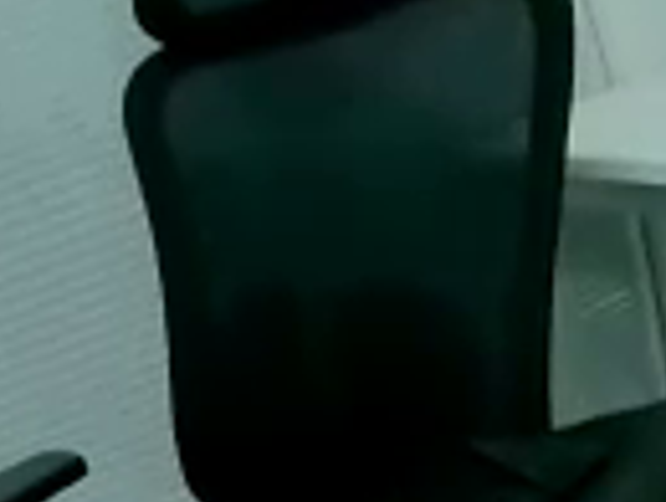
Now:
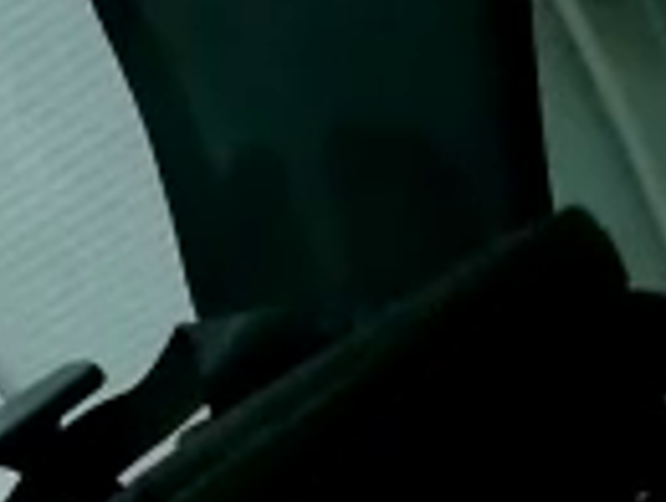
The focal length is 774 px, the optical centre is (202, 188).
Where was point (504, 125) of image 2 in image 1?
[514, 306]
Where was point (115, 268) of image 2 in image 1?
[68, 370]
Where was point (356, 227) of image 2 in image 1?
[360, 367]
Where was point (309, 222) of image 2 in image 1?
[313, 358]
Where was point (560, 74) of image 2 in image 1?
hidden
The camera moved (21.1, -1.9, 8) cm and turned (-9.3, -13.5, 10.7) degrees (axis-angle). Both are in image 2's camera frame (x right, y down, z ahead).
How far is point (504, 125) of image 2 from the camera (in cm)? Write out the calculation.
In image 1: (514, 306)
Lens distortion: too large to triangulate
Estimated depth ~ 45.0 cm
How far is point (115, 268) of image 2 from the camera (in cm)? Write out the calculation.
In image 1: (68, 370)
Lens distortion: small
With the camera's turn undone = (68, 370) rotated by (9.3, 13.5, -10.7) degrees = (275, 244)
Parallax in x = 275 - 115 = 160 px
Pixels from centre = 275 - 202 = 73 px
Depth = (focal length * move right - pixels from centre * move ahead) / parallax = (774 * 21.1 - 73 * 8) / 160 = (16331.4 - 584) / 160 = 15747.4 / 160 = 98.4 cm
